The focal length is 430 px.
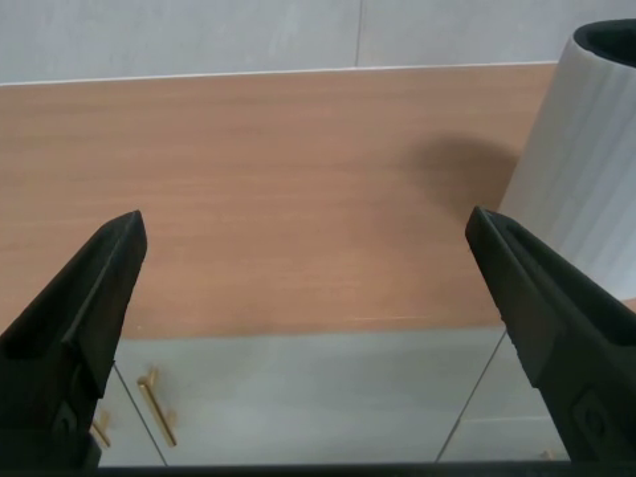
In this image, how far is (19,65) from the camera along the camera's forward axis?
27.89 inches

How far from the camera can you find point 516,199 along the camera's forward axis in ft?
1.41

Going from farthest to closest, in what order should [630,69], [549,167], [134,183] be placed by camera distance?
[134,183] → [549,167] → [630,69]

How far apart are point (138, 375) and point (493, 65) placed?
0.81 meters

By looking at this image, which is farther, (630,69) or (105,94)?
(105,94)

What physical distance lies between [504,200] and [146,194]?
1.282ft

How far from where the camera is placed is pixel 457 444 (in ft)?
2.04

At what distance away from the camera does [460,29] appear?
788 mm

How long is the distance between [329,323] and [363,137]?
0.33m

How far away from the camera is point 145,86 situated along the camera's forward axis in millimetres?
729

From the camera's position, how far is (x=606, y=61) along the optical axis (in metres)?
0.32

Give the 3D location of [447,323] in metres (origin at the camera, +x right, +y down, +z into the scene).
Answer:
(0.107, 0.071, 0.367)

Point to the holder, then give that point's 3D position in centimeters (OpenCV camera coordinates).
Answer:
(615,146), at (21.3, -6.6, 32.7)

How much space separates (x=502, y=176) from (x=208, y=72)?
531mm

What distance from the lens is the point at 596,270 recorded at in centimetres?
38.1

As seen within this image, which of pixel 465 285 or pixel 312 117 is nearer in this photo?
pixel 465 285

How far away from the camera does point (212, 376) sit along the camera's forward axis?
40.0 cm

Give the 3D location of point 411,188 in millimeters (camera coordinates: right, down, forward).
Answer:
(107, -58, 511)
